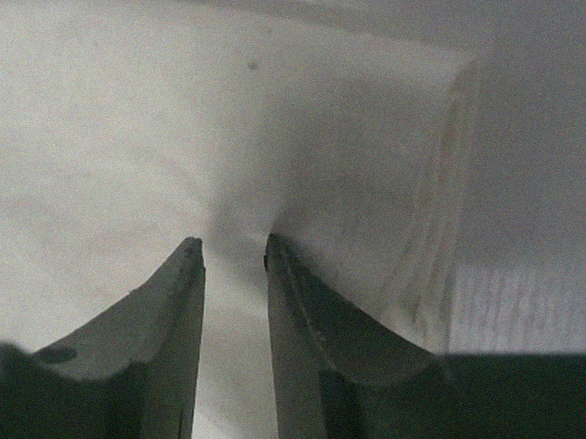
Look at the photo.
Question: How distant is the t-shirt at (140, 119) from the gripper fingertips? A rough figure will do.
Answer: 44 mm

